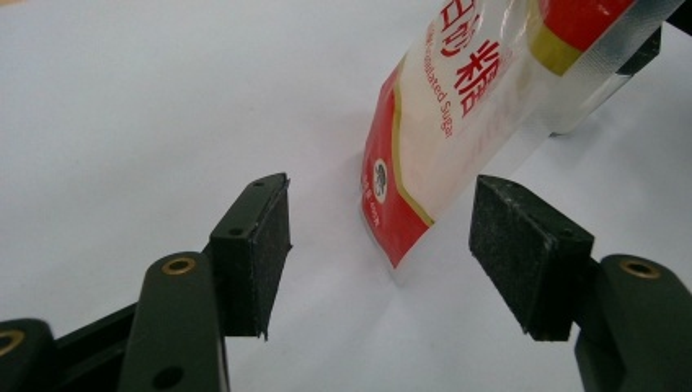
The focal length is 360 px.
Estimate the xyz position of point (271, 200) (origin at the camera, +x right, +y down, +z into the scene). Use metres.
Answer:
(-0.019, 0.001, 0.092)

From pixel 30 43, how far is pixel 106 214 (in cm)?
13.8

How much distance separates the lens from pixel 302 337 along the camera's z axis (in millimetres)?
169

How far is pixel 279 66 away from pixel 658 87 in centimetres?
38.8

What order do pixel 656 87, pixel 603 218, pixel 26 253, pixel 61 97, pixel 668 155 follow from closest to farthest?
pixel 26 253
pixel 61 97
pixel 603 218
pixel 668 155
pixel 656 87

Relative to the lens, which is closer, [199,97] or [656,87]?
[199,97]

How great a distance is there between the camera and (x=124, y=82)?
0.222 meters

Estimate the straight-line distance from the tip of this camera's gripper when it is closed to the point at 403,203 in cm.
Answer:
4.1

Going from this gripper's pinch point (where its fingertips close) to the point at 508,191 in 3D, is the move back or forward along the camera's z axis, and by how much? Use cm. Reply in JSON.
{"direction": "back", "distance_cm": 1.8}

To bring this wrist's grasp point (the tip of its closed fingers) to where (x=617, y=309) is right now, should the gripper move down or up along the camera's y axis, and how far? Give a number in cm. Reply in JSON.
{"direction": "down", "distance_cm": 1.7}

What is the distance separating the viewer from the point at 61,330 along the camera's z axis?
0.151m

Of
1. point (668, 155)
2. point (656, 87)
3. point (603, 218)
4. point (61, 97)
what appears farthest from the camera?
point (656, 87)

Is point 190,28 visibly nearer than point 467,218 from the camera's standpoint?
No

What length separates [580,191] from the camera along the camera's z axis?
26.7 cm

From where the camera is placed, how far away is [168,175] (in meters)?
0.197

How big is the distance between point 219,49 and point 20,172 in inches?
5.57

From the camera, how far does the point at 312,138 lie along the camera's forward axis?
0.232 meters

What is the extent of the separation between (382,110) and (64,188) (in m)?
0.168

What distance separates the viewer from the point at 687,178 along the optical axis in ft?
0.998

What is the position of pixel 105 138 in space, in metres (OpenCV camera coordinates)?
(-0.137, -0.033, 0.200)

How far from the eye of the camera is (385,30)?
1.030 ft

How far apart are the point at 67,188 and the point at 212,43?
5.48 inches

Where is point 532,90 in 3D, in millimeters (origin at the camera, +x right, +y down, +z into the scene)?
(48, -27, 91)

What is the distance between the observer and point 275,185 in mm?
99

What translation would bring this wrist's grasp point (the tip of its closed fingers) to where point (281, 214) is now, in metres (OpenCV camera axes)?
(-0.028, 0.003, -0.012)

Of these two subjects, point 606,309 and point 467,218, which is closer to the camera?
point 606,309

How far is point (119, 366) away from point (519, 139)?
4.28 inches
